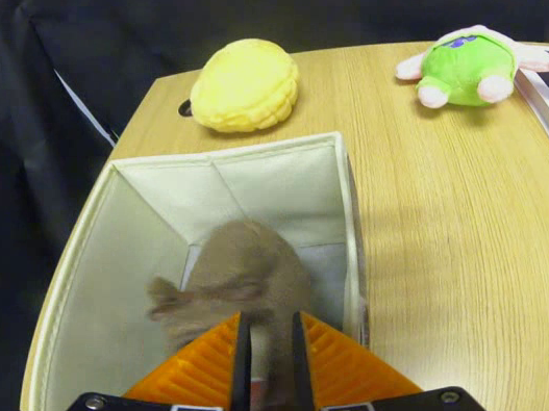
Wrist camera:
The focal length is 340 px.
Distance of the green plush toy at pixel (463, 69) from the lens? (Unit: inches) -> From where the picture was taken, the green plush toy at pixel (463, 69) is about 13.6 in away.
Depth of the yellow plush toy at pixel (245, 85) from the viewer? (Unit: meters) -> The camera is separated from the yellow plush toy at pixel (245, 85) by 0.423 m.
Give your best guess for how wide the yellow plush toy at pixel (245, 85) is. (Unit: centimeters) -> The span of the yellow plush toy at pixel (245, 85) from edge to edge is 14.1 cm.
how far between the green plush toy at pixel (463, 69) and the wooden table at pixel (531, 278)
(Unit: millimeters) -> The vector from the green plush toy at pixel (463, 69) to the wooden table at pixel (531, 278) has a length of 282 mm.
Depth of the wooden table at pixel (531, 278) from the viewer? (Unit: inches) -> The wooden table at pixel (531, 278) sits 9.9 in from the camera.
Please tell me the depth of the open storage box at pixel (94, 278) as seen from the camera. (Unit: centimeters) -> The open storage box at pixel (94, 278) lies at roughly 22.2 cm from the camera.
